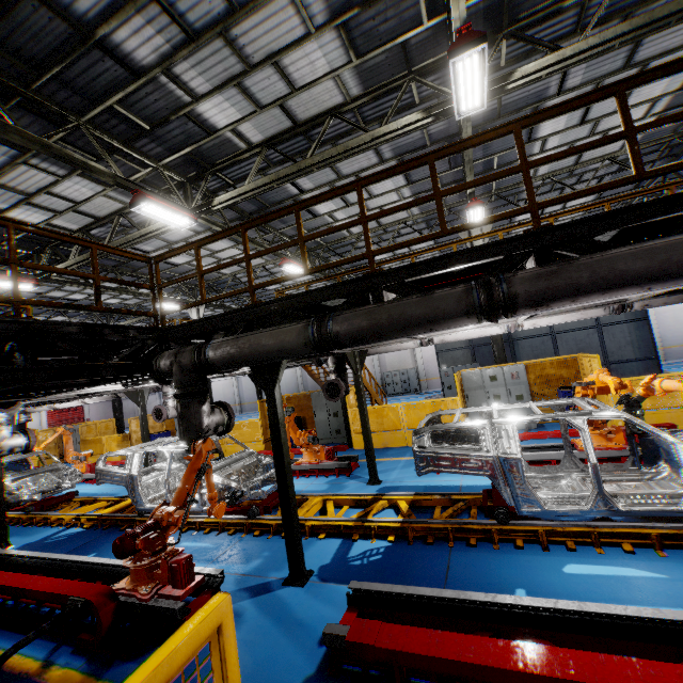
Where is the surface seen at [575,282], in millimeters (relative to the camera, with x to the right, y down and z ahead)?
(2259, -571, 3293)

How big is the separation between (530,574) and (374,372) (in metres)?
27.0

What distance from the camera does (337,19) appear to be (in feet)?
19.9

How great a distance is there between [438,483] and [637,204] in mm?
6537

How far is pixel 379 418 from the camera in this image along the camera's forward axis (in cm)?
1234

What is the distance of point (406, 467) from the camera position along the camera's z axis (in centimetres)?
952

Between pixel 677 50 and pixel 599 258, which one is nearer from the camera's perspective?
pixel 599 258

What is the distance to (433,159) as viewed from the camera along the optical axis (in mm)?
4359

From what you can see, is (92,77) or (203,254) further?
(203,254)

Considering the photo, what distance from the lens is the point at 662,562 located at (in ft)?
13.8

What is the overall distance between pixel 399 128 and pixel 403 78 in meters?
1.10

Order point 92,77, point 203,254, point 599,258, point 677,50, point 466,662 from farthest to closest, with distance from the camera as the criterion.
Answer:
point 203,254 → point 677,50 → point 92,77 → point 599,258 → point 466,662

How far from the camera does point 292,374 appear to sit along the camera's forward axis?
113ft

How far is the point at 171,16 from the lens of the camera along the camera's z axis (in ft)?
18.4

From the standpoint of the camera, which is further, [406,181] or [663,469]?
[406,181]

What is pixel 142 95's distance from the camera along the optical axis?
705 cm

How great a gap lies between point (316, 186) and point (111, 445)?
16620 mm

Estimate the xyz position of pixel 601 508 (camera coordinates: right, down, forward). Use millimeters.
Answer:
(3451, 2218, 4535)

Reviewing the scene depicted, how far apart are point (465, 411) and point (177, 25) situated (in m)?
8.50

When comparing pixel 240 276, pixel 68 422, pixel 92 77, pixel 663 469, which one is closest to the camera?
pixel 663 469

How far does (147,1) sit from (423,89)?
5.67 m

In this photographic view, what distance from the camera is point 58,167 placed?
870 cm

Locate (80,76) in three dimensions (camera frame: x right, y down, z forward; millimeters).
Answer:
(-4922, -5002, 6441)
